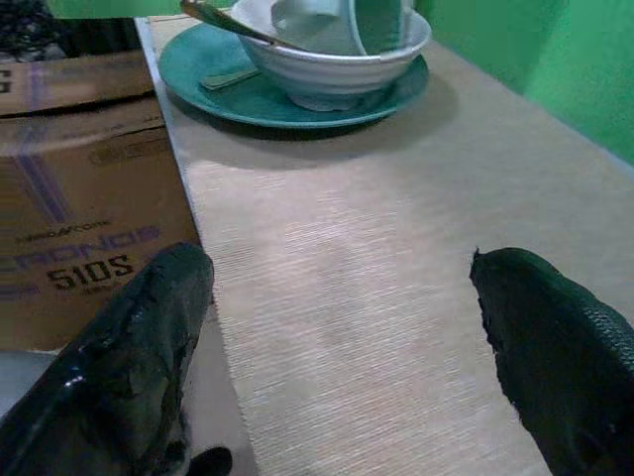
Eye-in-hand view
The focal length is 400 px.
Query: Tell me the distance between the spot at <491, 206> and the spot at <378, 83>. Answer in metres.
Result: Somewhere around 0.122 metres.
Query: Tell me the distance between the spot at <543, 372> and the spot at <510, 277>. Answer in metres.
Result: Somewhere around 0.020 metres.
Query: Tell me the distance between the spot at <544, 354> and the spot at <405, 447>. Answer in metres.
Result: Somewhere around 0.119 metres.
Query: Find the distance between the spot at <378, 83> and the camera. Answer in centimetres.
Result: Approximately 30.0 centimetres.
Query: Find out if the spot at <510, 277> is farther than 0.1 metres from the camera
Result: no
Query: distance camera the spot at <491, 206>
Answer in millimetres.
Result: I'd estimate 277 millimetres.
